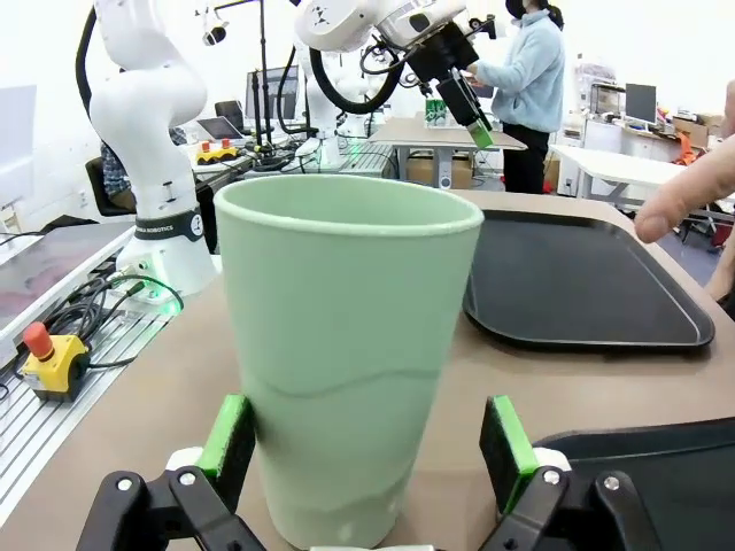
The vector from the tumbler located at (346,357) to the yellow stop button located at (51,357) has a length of 0.537 m.
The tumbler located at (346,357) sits 0.100 m from the camera.
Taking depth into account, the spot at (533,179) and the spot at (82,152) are 2.942 m apart.
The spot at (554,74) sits 1.561 m from the camera.
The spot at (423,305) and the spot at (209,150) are 1.857 m apart.
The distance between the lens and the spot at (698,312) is 0.332 m.
